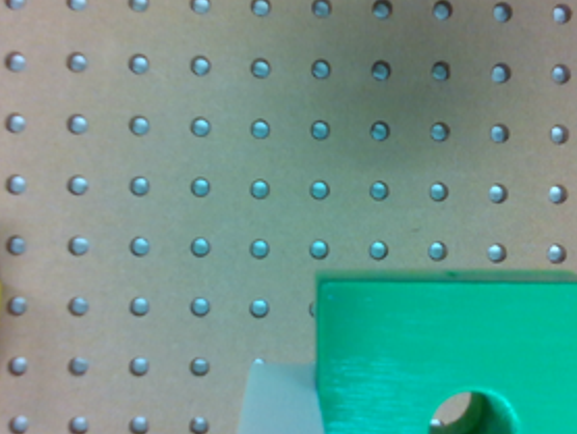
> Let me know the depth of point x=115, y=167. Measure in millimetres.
approximately 270 mm
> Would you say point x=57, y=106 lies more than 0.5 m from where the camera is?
no
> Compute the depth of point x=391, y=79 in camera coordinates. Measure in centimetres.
approximately 26.9 cm
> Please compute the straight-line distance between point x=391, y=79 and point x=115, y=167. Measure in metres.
approximately 0.122 m
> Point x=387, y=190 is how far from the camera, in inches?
approximately 10.7 in
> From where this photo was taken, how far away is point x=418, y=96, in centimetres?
approximately 26.9 cm
